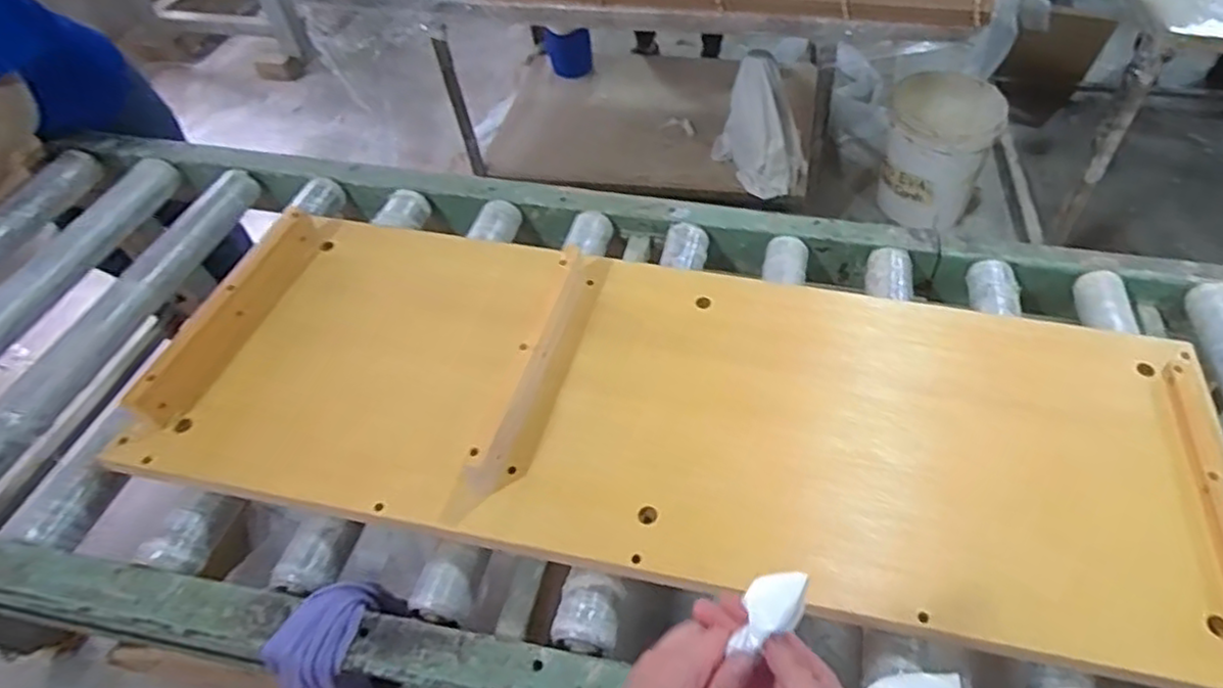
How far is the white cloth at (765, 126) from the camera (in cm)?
192.3
